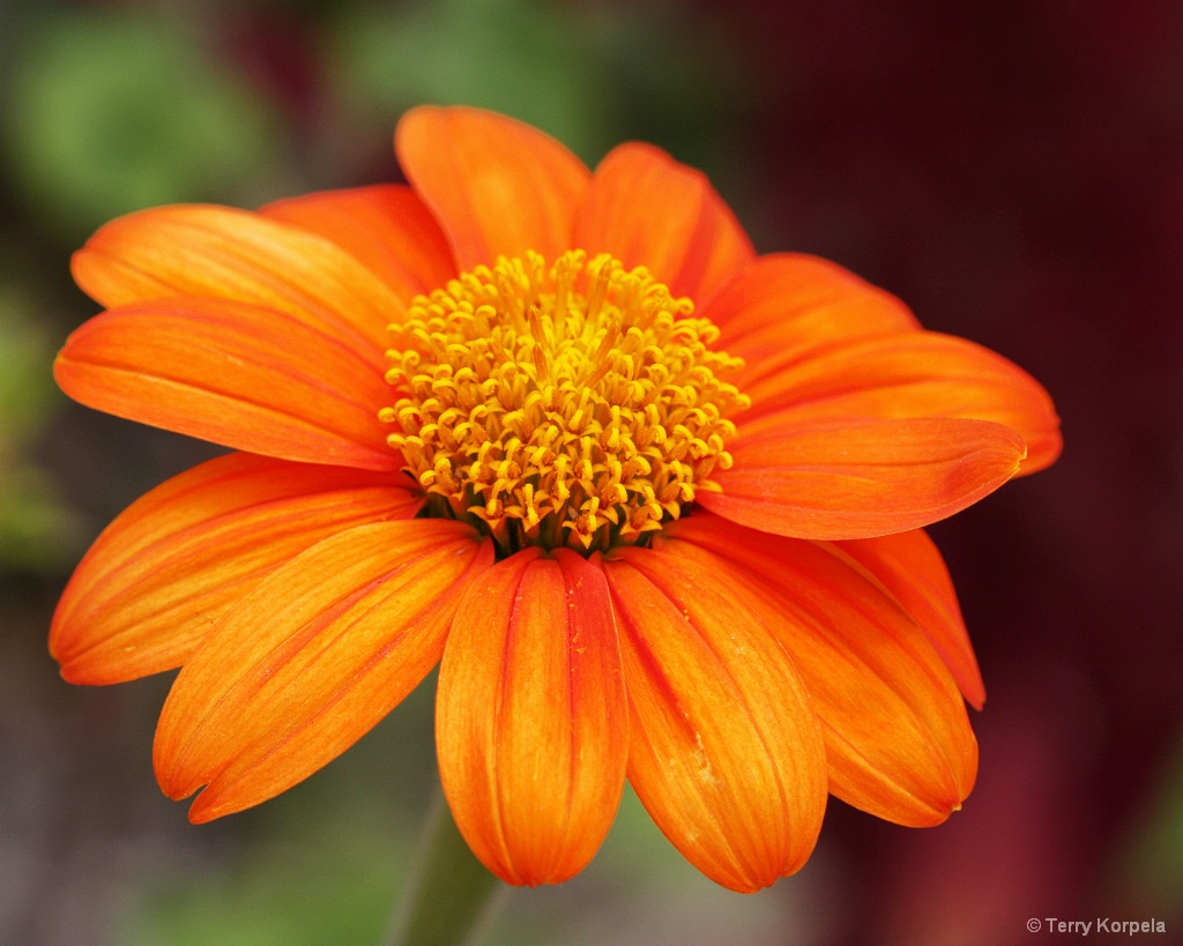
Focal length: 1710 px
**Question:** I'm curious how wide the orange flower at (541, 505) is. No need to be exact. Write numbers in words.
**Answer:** sixty-five millimetres

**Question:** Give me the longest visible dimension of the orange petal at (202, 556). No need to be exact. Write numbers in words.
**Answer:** twenty-six millimetres

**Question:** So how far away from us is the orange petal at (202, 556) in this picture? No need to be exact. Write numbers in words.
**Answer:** one hundred sixteen millimetres

